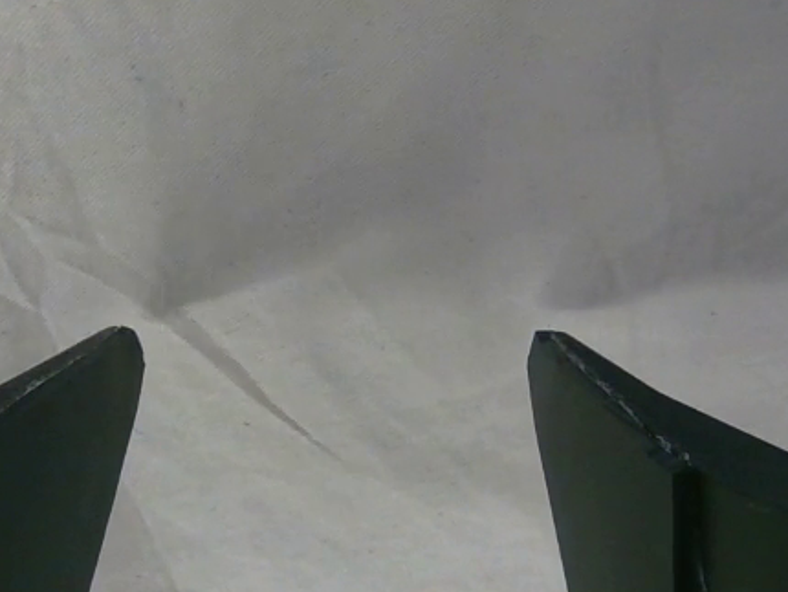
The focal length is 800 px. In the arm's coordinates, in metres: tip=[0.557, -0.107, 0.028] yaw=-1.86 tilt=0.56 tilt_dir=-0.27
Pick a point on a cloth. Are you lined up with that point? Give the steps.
Cloth: pixel (645, 81)
Spot straight below the gripper: (339, 317)
Error right in the picture ~ 0.058 m
Error up in the picture ~ 0.047 m
Picture right, in the arm's axes = (cos(yaw), sin(yaw)) = (cos(-1.86), sin(-1.86)) = (-0.285, -0.958)
Picture up, in the arm's axes = (-sin(yaw), cos(yaw)) = (0.958, -0.285)
Move = error right * picture right + error up * picture up = 0.058 * (-0.285, -0.958) + 0.047 * (0.958, -0.285) = (0.028, -0.069) m
Target = tip + move = (0.557, -0.107) + (0.028, -0.069) = (0.585, -0.176) m
Length of the move = sqrt(0.028**2 + (-0.069)**2) = 0.074 m
Lined up (within 0.02 m)? 0.074 >= 0.02, so no
